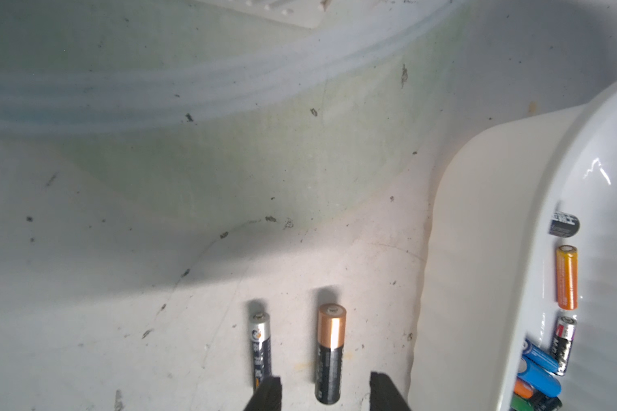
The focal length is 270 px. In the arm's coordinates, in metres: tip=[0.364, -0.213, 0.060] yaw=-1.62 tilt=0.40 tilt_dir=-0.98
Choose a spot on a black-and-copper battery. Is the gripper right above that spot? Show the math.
Black-and-copper battery: pixel (332, 314)
Spot straight below the gripper: (296, 308)
Offset right in the image ≈ 0.016 m
Offset up in the image ≈ -0.001 m
Image right, in the arm's axes = (cos(yaw), sin(yaw)) = (cos(-1.62), sin(-1.62)) = (-0.049, -0.999)
Image up, in the arm's axes = (-sin(yaw), cos(yaw)) = (0.999, -0.049)
Move = offset right × image right + offset up × image up = 0.016 × (-0.049, -0.999) + (-0.001) × (0.999, -0.049) = (-0.002, -0.016) m
New position = tip + move = (0.364, -0.213) + (-0.002, -0.016) = (0.362, -0.229) m
Length of the move = √((-0.002)² + (-0.016)²) = 0.016 m
Lined up (within 0.02 m)? 0.016 < 0.02, so yes
